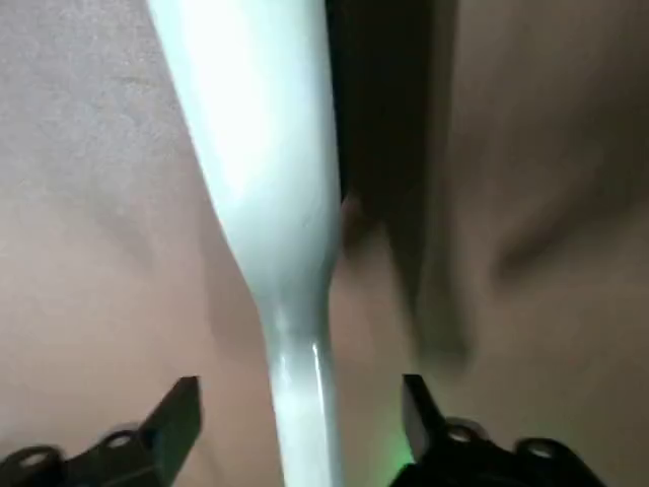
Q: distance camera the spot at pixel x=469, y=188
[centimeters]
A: 15.8 cm.
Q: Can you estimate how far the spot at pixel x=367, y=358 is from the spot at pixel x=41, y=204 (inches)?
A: 7.3 in.
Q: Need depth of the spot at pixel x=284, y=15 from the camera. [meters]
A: 0.080 m.
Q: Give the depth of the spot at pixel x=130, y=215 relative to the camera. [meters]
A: 0.184 m.
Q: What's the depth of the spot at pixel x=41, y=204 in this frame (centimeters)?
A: 18.6 cm.
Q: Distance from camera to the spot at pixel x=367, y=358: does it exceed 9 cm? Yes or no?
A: Yes.
